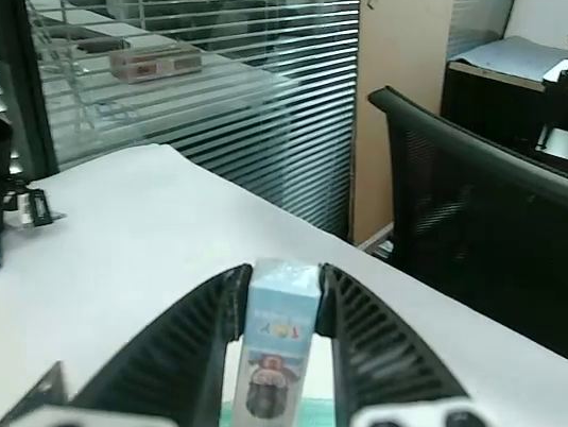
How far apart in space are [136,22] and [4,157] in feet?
1.157

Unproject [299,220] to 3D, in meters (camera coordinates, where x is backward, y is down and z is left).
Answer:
(-0.611, 0.009, -0.020)

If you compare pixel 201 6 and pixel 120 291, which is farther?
pixel 201 6

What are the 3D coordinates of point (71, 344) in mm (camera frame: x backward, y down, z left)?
(-444, 118, 190)

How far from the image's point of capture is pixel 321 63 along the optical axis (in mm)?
1160

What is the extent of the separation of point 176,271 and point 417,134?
0.305 metres

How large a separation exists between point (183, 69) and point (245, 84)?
6.55 inches

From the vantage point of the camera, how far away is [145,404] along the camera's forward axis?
0.084 meters

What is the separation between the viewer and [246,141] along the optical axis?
107.4 centimetres

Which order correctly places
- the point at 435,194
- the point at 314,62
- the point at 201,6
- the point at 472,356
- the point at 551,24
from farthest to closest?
the point at 551,24, the point at 314,62, the point at 201,6, the point at 435,194, the point at 472,356

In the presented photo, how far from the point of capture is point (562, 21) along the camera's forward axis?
6.076ft

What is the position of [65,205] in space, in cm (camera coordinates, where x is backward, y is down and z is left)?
(-62.5, -1.0, 27.7)

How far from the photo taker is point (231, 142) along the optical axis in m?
1.039

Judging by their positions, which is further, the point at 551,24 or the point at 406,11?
the point at 551,24

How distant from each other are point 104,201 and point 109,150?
0.680 ft

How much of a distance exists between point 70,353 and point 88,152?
17.17 inches

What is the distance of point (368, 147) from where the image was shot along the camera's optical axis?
1215 millimetres

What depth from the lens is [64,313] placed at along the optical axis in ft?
1.555

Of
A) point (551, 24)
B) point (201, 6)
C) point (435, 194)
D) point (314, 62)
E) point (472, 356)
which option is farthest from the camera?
point (551, 24)

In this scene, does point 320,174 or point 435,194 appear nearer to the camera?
point 435,194

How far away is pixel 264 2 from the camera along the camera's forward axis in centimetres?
96.0

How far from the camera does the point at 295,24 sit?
1.049 m

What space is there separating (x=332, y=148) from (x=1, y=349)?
102.7cm
